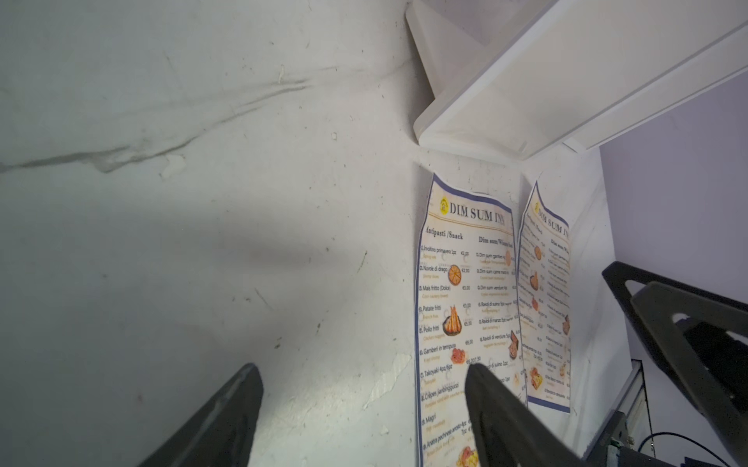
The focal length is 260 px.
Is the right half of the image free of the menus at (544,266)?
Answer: no
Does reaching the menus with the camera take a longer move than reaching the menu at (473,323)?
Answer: yes
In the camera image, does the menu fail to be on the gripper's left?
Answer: yes
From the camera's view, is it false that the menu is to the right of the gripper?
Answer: no
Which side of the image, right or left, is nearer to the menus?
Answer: right
